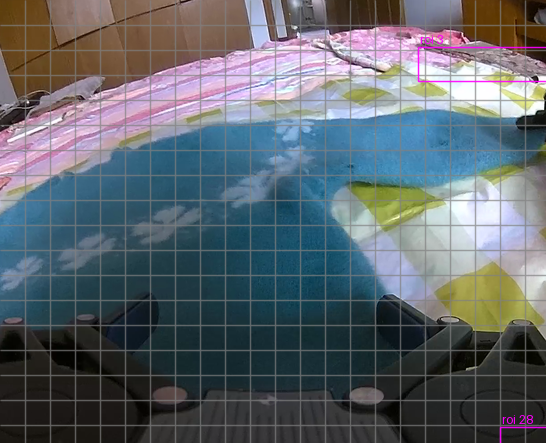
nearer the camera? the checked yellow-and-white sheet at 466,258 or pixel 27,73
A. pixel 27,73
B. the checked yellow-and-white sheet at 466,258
B.
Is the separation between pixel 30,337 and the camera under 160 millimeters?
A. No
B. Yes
B.
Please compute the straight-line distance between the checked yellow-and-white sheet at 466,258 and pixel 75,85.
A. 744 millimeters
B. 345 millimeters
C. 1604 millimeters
C.
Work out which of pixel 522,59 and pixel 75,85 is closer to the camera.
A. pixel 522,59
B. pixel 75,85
A.
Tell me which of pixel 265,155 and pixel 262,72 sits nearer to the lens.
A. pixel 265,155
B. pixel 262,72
A.
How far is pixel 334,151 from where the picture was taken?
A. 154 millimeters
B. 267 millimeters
B.
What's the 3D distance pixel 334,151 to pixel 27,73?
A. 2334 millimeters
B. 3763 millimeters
A.
